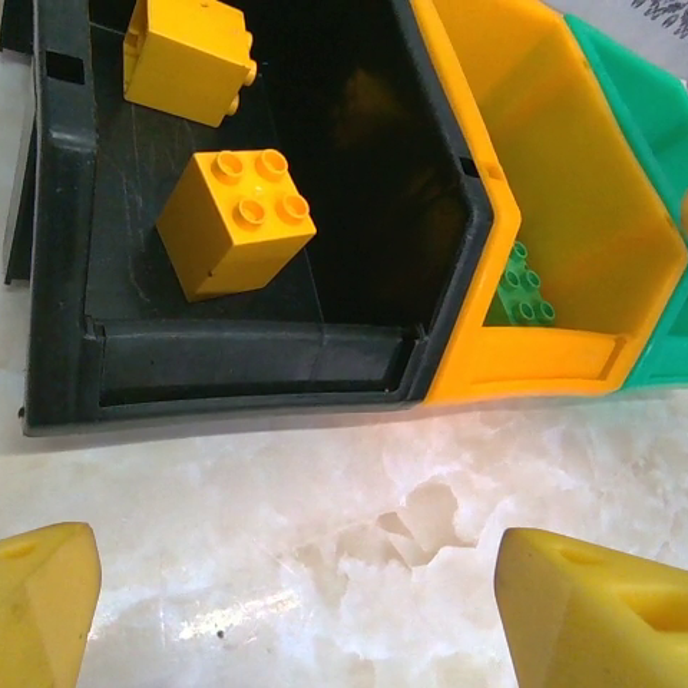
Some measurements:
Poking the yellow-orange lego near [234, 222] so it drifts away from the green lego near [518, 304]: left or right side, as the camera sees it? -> right
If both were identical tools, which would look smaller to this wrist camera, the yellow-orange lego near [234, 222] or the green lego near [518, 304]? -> the green lego
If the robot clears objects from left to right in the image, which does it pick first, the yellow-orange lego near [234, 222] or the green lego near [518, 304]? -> the yellow-orange lego
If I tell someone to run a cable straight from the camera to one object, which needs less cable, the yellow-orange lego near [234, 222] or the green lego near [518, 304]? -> the yellow-orange lego
